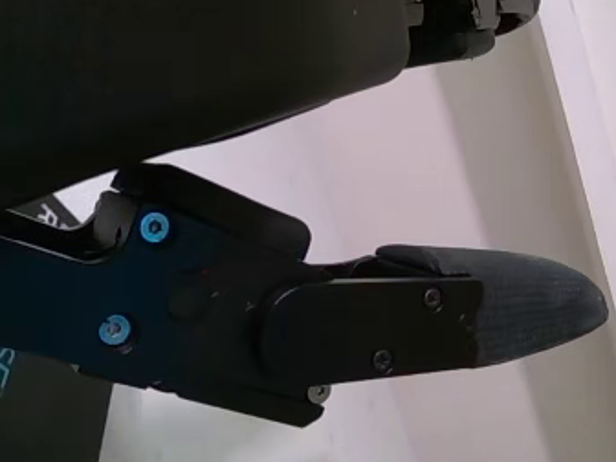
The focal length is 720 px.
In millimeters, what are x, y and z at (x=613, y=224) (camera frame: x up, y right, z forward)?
(4, 207, 475)

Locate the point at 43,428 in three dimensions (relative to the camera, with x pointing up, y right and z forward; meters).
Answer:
(-0.050, -0.067, 0.184)

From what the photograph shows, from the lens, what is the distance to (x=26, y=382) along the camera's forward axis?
18.2 cm

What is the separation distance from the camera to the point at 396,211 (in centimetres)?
54.2

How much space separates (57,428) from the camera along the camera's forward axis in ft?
0.620

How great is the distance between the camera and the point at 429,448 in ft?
1.983

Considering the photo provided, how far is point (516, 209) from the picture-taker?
20.27 inches

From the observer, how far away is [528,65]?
47.5 centimetres

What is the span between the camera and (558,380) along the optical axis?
1.821 feet

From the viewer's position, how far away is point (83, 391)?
20.2 centimetres

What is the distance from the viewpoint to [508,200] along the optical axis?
514 millimetres
